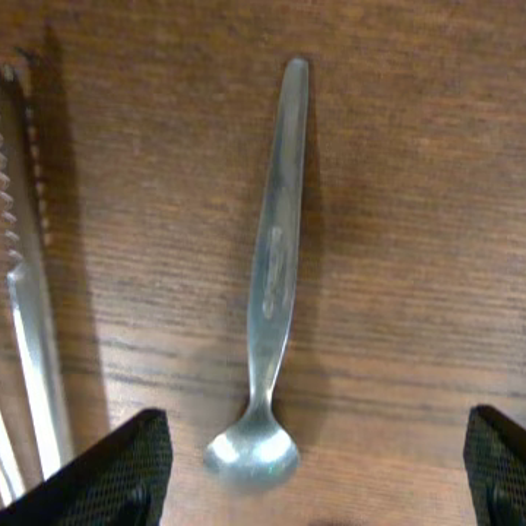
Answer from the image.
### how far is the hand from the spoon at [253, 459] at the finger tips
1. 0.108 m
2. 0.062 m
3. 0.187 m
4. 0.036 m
2. 0.062 m

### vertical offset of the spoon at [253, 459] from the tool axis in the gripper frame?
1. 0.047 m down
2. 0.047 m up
1. 0.047 m down

